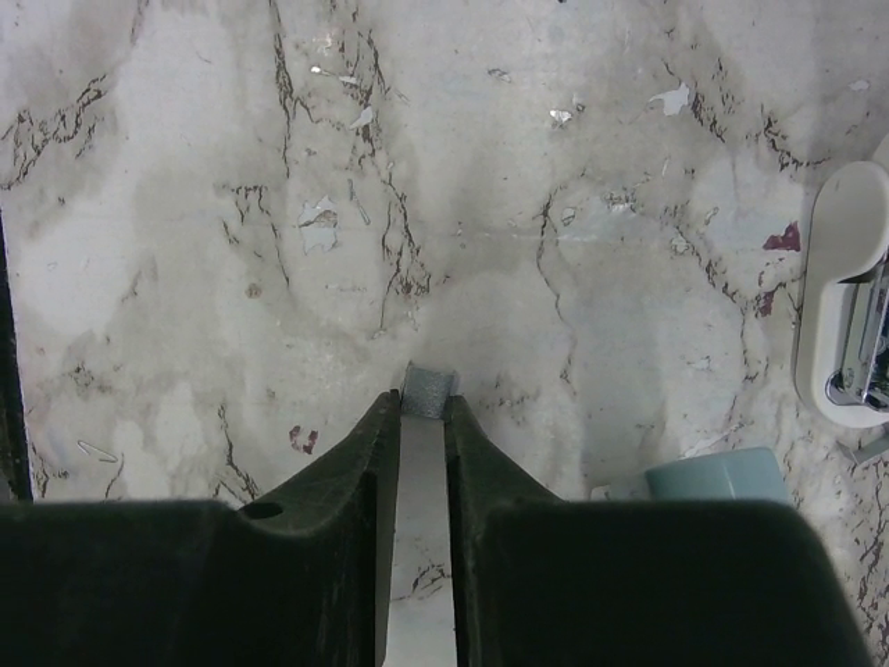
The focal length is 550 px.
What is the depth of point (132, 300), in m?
0.151
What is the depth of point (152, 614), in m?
0.030
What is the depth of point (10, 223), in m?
0.148
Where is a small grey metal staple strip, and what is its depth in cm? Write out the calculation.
Position in the image: (428, 385)
Edges: (421, 418), (431, 370)
Size in the image = √((431 − 421)² + (418 − 370)²) = 49 px
Physical size ≈ 1.4 cm
Distance = focal length × physical size ÷ size in the image = 550 × 1.4 ÷ 49 = 15.7 cm
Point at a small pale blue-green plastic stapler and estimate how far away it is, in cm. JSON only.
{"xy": [723, 475], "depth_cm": 8.5}
